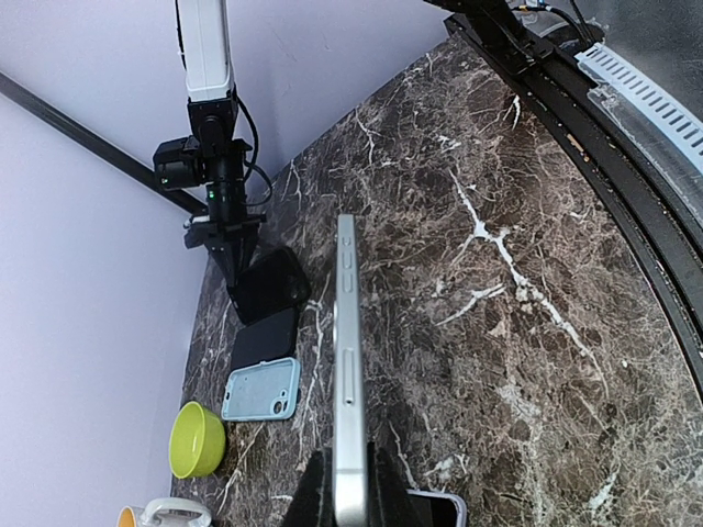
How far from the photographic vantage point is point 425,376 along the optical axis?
0.313 metres

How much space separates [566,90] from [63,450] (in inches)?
33.77

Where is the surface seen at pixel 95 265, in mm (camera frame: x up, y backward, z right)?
(-1, -649, -499)

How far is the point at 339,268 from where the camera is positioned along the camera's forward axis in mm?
137

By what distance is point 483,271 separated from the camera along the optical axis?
319 millimetres

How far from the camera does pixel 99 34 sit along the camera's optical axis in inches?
21.95

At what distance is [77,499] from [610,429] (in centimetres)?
69.5

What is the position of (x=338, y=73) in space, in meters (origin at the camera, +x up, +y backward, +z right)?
(0.382, -0.689, -0.007)

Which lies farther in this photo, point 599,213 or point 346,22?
point 346,22

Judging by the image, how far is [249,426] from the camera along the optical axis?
449mm

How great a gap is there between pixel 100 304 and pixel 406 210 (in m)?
0.592

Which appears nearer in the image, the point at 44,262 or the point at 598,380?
the point at 598,380

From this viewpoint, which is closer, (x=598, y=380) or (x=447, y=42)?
(x=598, y=380)

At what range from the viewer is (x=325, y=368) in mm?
404

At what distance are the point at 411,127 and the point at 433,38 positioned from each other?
286 millimetres

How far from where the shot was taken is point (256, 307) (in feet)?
1.772

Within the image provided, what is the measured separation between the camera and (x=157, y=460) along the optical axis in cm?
56.1

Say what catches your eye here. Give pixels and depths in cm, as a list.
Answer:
- phone [348,363]: 9.8 cm
